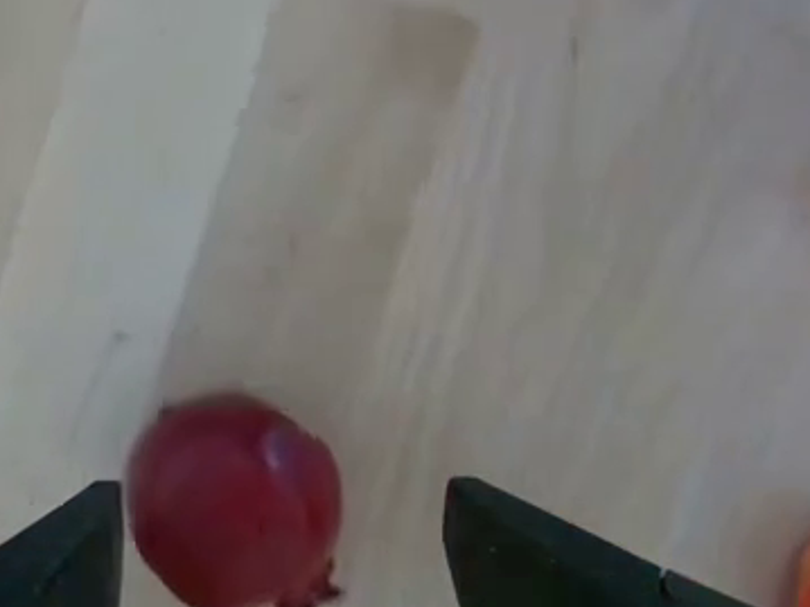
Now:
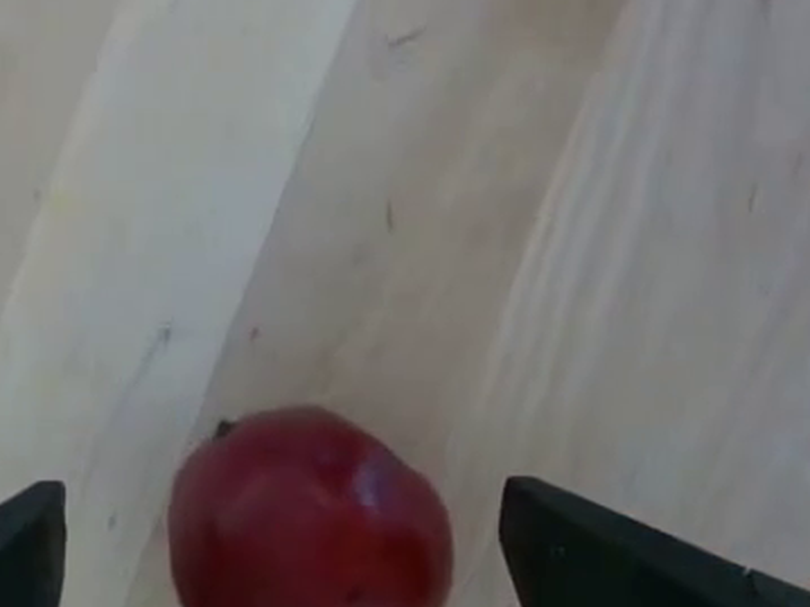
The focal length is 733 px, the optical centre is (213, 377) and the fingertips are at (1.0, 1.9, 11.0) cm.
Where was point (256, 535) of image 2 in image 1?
[194, 494]
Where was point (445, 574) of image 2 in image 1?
[332, 514]
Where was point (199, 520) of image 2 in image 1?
[149, 483]
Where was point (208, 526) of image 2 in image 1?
[156, 488]
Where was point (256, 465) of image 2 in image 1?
[188, 437]
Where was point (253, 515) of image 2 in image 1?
[192, 479]
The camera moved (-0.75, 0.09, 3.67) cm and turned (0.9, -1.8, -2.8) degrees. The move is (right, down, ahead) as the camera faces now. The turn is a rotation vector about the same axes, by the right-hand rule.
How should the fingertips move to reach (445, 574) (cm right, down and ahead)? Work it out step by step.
Same point in image 1: (332, 514)
Lens distortion: small
Without the rotation = (332, 514) rotated by (-0.9, 1.8, 2.8) degrees = (349, 533)
Parallax in x = 349 - 445 = -96 px
Pixels from centre = 349 - 213 = 136 px
Depth = (focal length * move right - pixels from centre * move ahead) / parallax = (733 * (-0.75) - 136 * 3.67) / (-96) = (-549.75 - 499.12) / (-96) = -1048.87 / (-96) = 10.9 cm
Right of the camera = (x - centre x) * depth / focal length = (445 - 213) * 10.9 / 733 = 3.4 cm
Down from the camera = (y - centre y) * depth / focal length = (574 - 377) * 10.9 / 733 = 2.9 cm
From the fingertips = (right, down, depth) - fingertips = (3.4, 2.9, 10.9) - (1.0, 1.9, 11.0) = (2.4, 1.0, -0.1) cm
Between the fingers? maybe
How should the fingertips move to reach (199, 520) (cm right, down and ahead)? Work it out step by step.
Same point in image 1: (149, 483)
Lens distortion: small
Without the rotation = (149, 483) rotated by (-0.9, 1.8, 2.8) degrees = (167, 492)
Parallax in x = 167 - 199 = -32 px
Pixels from centre = 167 - 213 = -46 px
Depth = (focal length * move right - pixels from centre * move ahead) / parallax = (733 * (-0.75) - (-46) * 3.67) / (-32) = (-549.75 - (-168.82)) / (-32) = -380.93 / (-32) = 11.9 cm
Right of the camera = (x - centre x) * depth / focal length = (199 - 213) * 11.9 / 733 = -0.2 cm
Down from the camera = (y - centre y) * depth / focal length = (520 - 377) * 11.9 / 733 = 2.3 cm
From the fingertips = (right, down, depth) - fingertips = (-0.2, 2.3, 11.9) - (1.0, 1.9, 11.0) = (-1.2, 0.4, 0.9) cm
Between the fingers? maybe
